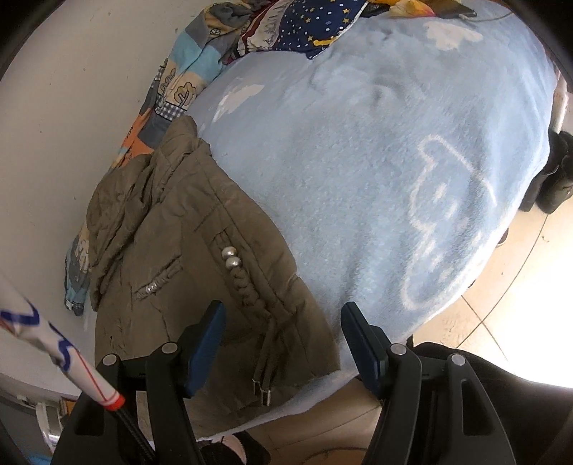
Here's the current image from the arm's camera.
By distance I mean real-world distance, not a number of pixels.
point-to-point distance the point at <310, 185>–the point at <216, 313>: 126 mm
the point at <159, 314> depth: 189 mm
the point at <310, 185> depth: 177 mm
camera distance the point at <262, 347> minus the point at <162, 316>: -58 mm
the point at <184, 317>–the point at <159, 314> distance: 47 mm
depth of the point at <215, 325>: 97 mm
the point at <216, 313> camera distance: 101 mm
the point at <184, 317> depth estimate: 167 mm
